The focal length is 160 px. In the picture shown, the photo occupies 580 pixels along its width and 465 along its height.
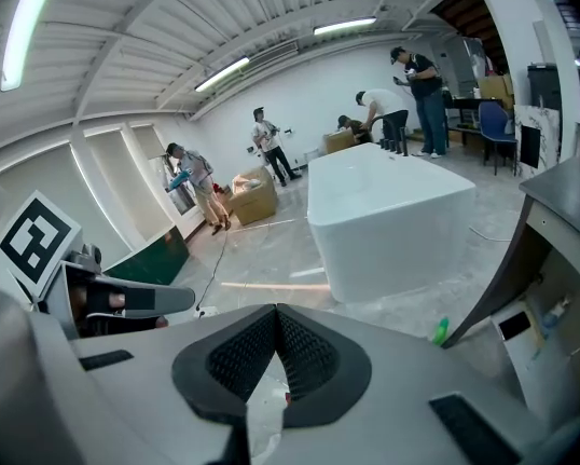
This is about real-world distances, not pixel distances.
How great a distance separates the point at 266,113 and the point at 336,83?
181.9 centimetres

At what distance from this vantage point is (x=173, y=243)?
6.440 feet

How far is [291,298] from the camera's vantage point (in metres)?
1.076

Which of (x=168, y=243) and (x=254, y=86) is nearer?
(x=168, y=243)

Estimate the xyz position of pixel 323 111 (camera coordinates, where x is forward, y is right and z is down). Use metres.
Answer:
(3.273, 0.850, -2.833)

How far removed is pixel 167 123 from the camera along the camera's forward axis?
2.666 m

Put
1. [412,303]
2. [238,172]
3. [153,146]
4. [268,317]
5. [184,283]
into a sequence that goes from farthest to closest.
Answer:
[238,172]
[153,146]
[184,283]
[412,303]
[268,317]

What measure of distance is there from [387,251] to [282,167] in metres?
3.474

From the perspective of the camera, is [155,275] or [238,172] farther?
[238,172]

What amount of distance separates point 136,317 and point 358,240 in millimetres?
681

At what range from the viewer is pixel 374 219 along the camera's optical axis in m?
0.580

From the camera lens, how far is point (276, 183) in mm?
3727

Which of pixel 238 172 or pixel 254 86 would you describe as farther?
pixel 238 172

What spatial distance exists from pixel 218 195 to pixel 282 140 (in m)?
2.219

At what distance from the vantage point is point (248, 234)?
211.1 cm

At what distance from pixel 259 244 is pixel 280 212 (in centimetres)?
71.6

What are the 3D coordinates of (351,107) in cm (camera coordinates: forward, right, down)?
(312.7, 150.5, -289.5)

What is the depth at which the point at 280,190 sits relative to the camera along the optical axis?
3.267 meters

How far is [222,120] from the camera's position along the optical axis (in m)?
3.526

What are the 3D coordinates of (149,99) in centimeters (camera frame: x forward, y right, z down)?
(190.8, -268.2, -258.3)

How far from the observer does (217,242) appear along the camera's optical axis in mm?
2296

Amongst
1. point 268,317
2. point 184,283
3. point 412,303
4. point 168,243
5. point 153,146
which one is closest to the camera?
point 268,317

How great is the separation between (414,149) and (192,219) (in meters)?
4.851
